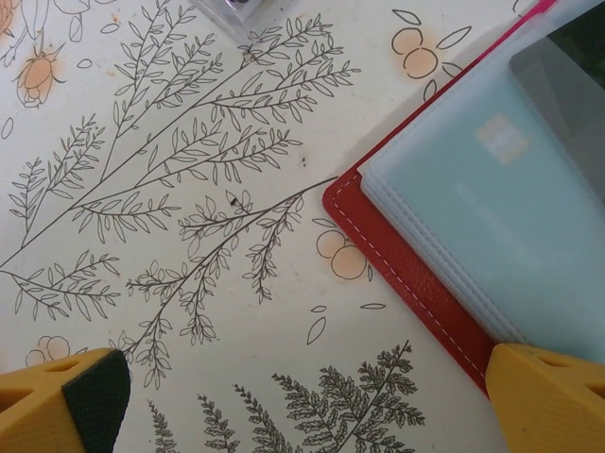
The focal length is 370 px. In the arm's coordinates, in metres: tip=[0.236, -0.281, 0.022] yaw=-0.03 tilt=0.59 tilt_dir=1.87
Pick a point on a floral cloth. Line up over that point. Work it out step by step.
Floral cloth: pixel (190, 189)
Where the gripper would land: (317, 351)
Error right in the picture ≈ -0.042 m
Error up in the picture ≈ 0.051 m
Picture right, in the arm's axes = (cos(yaw), sin(yaw)) = (cos(-0.03), sin(-0.03)) = (1.000, -0.030)
Picture up, in the arm's axes = (-sin(yaw), cos(yaw)) = (0.030, 1.000)
Move = error right × picture right + error up × picture up = -0.042 × (1.000, -0.030) + 0.051 × (0.030, 1.000) = (-0.040, 0.052) m
New position = tip + move = (0.236, -0.281) + (-0.040, 0.052) = (0.196, -0.229) m
Length of the move = √((-0.040)² + 0.052²) = 0.066 m
Lined up before moving (within 0.02 m)? 0.066 ≥ 0.02, so no
